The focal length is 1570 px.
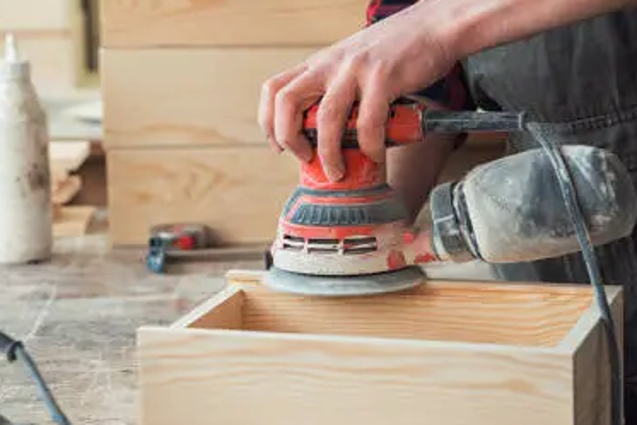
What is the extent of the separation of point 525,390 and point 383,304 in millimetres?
279

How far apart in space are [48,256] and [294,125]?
3.09 ft

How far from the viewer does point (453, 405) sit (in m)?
1.32

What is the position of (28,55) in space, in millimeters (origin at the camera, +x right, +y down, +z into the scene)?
(-745, -404, 4000)

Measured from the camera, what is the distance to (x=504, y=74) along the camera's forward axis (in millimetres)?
1918

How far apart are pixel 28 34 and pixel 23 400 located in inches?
98.3

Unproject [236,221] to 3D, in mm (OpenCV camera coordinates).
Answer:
(-126, 13, 2415)

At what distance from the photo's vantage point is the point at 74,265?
90.6 inches

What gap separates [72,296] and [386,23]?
2.46 ft

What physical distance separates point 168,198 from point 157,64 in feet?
0.69

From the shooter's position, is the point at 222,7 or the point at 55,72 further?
the point at 55,72

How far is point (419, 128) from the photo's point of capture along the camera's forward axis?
1483mm

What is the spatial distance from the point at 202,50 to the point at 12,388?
81cm

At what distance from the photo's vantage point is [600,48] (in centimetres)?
183

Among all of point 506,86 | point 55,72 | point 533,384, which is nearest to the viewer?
point 533,384

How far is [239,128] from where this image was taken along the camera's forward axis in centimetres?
238

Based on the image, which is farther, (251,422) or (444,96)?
(444,96)

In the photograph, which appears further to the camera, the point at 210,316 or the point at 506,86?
the point at 506,86

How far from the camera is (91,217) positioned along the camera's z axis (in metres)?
2.59

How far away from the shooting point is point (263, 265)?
2276mm

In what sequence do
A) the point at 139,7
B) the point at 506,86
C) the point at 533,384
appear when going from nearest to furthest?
the point at 533,384 → the point at 506,86 → the point at 139,7

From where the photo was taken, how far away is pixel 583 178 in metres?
1.40

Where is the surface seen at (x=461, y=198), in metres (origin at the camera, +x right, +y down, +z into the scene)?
(0.13, -0.01, 1.47)
